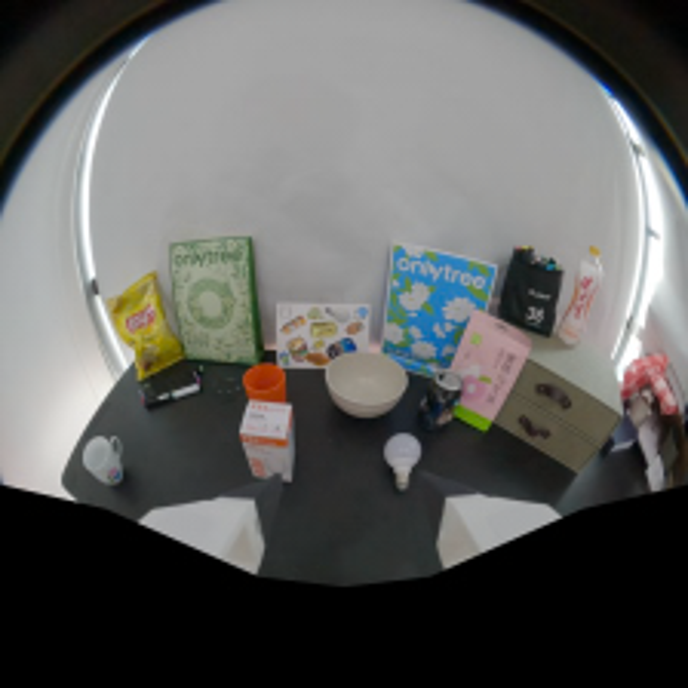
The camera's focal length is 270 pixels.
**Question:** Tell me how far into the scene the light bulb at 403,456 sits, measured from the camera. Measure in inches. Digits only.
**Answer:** 14.5

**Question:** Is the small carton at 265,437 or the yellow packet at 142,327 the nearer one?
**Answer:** small carton

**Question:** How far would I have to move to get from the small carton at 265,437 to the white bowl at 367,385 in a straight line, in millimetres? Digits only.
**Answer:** 281

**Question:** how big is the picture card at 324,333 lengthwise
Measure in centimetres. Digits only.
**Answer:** 20.1

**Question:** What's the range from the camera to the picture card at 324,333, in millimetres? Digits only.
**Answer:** 597

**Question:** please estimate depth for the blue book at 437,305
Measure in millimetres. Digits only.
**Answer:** 508

